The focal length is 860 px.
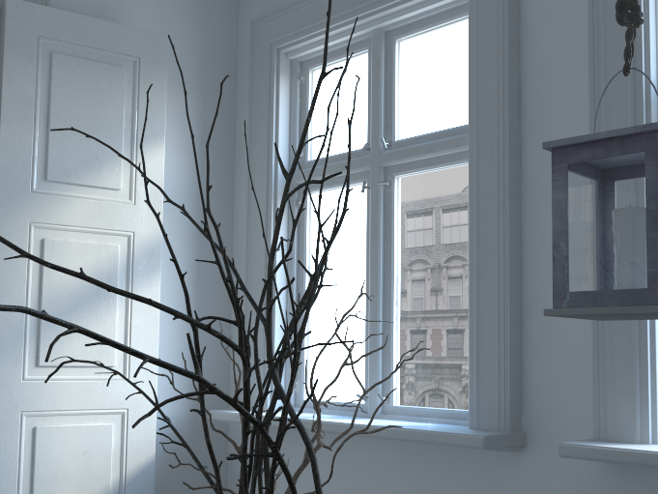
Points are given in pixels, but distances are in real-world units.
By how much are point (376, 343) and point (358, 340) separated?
6.1 inches

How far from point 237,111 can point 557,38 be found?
1744mm

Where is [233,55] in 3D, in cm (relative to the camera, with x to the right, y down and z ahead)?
(-46, -92, 416)

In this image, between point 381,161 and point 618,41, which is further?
point 381,161

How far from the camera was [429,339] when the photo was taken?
3.23 m

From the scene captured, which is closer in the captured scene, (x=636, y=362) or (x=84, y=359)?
(x=636, y=362)

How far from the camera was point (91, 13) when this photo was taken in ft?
12.0

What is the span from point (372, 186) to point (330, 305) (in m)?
0.55

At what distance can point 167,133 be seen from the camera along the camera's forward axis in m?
3.86

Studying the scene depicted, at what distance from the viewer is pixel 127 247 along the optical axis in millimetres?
3515

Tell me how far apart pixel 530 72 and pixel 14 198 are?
195cm

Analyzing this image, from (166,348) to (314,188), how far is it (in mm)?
955

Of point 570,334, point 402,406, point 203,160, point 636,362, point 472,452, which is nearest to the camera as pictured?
point 636,362

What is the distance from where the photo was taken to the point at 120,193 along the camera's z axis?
3523mm

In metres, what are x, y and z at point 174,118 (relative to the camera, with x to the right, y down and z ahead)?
(-0.70, -0.58, 3.89)

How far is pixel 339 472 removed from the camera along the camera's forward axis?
3394 millimetres

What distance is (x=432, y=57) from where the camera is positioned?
3364mm

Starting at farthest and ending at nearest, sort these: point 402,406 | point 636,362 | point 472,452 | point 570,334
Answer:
point 402,406 → point 472,452 → point 570,334 → point 636,362

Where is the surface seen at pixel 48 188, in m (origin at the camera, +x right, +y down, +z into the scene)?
(-1.09, -0.23, 3.36)

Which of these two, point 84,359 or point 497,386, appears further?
point 84,359

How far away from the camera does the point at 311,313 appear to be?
3.73 metres

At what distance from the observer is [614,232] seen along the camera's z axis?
1476 millimetres

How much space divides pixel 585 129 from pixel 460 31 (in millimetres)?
756
